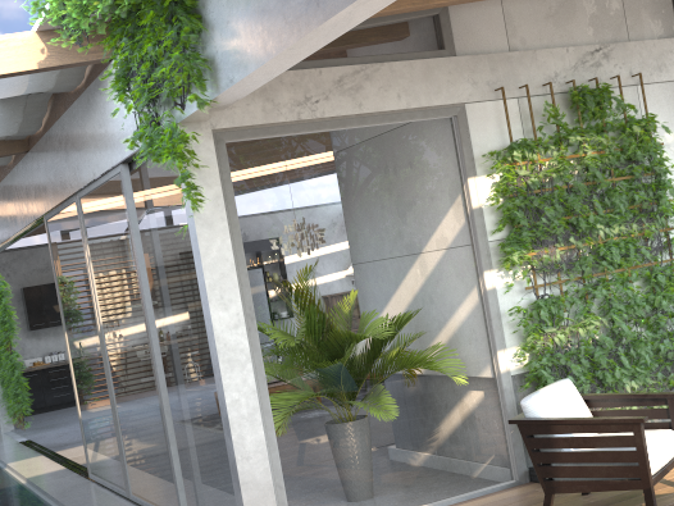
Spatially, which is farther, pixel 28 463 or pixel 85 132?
pixel 28 463

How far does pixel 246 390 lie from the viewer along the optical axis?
23.0 ft

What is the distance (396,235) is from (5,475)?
7941mm

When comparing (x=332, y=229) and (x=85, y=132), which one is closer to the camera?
(x=332, y=229)

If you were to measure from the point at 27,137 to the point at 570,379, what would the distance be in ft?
22.4

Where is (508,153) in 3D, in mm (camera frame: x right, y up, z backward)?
(1172, 684, -7734)

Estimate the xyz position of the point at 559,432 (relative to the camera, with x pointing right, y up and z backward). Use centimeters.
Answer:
(126, -102, -638)

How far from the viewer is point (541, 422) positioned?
6.41m

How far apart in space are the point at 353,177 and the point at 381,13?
3.55ft

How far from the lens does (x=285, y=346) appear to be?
7187 millimetres

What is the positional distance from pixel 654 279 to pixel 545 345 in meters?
0.98

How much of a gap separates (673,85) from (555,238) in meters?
1.72

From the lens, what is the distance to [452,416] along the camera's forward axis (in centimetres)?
761

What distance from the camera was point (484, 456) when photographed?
7.68 m

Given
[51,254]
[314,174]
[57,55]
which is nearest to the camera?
[314,174]

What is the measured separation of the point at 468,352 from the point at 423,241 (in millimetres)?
822

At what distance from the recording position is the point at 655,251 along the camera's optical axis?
27.2 ft

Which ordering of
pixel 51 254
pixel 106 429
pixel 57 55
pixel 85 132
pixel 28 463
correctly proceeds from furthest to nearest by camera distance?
pixel 28 463, pixel 51 254, pixel 106 429, pixel 85 132, pixel 57 55

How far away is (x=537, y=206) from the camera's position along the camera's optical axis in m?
7.79

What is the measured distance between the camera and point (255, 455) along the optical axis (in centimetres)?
700

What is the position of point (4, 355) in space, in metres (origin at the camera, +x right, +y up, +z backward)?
(-5.01, -1.55, -17.45)

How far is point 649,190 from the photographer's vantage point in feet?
26.8

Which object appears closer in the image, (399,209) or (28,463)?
(399,209)
